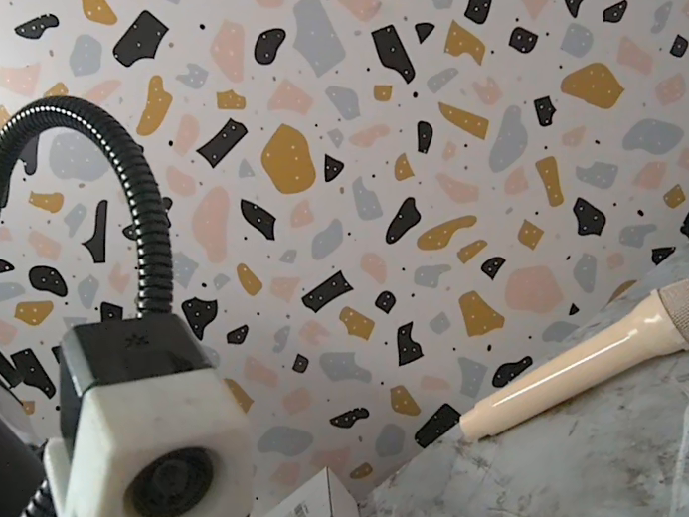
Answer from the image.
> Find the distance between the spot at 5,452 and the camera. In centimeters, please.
20.8 cm
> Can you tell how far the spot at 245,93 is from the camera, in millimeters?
686 mm
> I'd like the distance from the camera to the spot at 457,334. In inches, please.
29.0 in
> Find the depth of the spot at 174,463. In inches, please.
5.2 in
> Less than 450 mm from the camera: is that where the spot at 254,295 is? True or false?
false
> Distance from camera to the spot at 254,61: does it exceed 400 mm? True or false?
true
